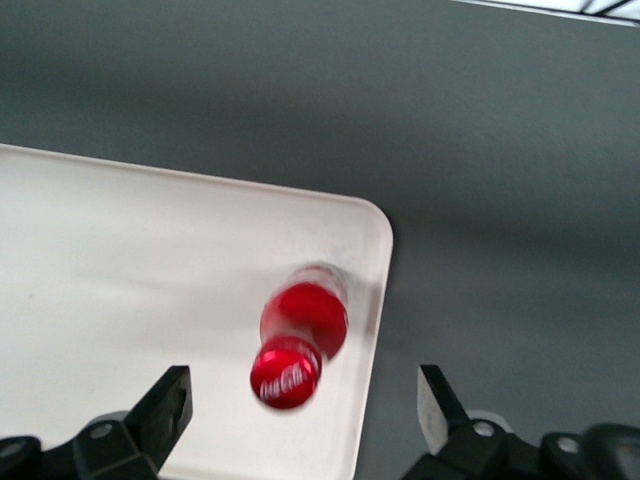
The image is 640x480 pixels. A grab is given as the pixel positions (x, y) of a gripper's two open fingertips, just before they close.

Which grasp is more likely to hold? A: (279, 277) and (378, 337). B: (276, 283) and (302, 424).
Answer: B

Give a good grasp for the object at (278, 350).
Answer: [[244, 326], [348, 353]]

